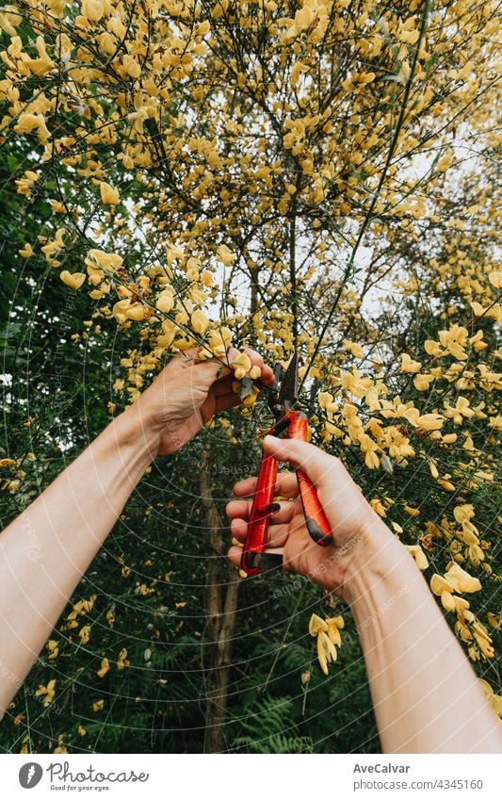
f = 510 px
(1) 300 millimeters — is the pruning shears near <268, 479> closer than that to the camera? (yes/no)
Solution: no
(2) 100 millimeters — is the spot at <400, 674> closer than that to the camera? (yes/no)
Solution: no
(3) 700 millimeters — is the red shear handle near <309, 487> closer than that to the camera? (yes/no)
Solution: yes
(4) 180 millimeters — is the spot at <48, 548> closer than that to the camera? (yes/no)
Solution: no
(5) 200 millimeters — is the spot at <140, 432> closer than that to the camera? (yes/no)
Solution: no
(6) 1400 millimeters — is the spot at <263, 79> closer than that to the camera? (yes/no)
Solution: yes
